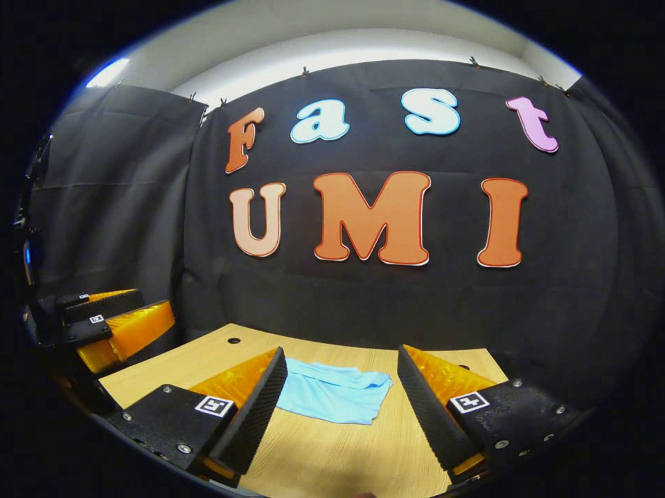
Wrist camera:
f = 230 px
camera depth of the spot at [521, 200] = 497 millimeters
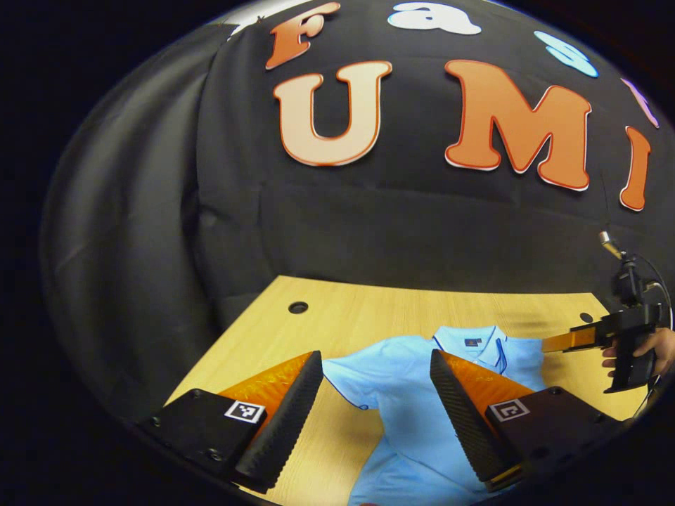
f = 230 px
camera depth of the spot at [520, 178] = 341 millimeters
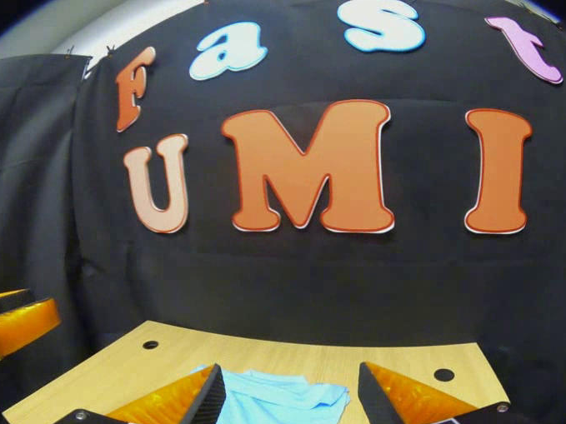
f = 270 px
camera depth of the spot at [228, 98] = 587 millimeters
